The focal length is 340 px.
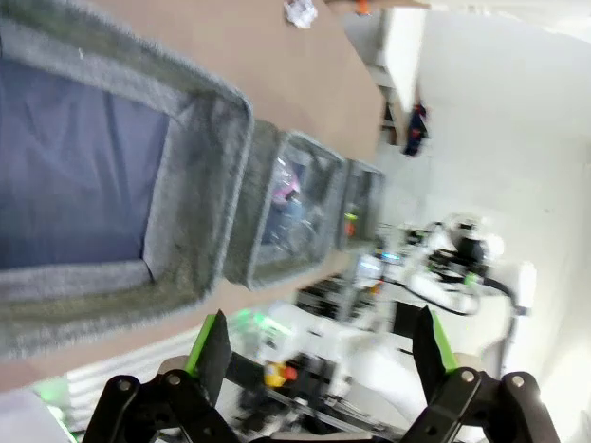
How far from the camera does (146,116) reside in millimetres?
315

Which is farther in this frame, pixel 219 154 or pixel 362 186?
pixel 362 186

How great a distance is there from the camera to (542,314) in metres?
3.12

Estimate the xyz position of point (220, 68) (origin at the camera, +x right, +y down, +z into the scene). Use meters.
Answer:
(-0.095, -0.193, 0.399)

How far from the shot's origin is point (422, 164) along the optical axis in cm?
382.7

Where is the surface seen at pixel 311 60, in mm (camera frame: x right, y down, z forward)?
(29, -300, 594)

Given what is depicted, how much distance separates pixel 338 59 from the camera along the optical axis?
0.69m

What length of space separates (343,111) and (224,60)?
1.489ft

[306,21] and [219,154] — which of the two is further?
[306,21]

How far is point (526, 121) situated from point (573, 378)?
9.160 ft

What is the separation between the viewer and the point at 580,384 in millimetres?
1961

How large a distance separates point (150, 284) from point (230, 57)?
297 mm

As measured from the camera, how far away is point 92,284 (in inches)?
11.77

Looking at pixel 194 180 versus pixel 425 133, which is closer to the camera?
pixel 194 180

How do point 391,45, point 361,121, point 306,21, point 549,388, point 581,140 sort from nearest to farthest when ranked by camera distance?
point 306,21
point 361,121
point 391,45
point 549,388
point 581,140

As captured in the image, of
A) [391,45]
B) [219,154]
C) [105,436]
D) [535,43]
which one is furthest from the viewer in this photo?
[535,43]

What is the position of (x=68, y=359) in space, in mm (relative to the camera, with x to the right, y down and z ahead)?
(-240, 143, 287)

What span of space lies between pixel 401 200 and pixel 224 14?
12.402 feet

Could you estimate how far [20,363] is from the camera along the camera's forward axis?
9.11 inches

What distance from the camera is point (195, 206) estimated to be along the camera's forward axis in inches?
14.61

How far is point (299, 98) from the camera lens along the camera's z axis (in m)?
0.59

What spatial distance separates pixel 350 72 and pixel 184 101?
0.55 m

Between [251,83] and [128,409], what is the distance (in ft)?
1.50
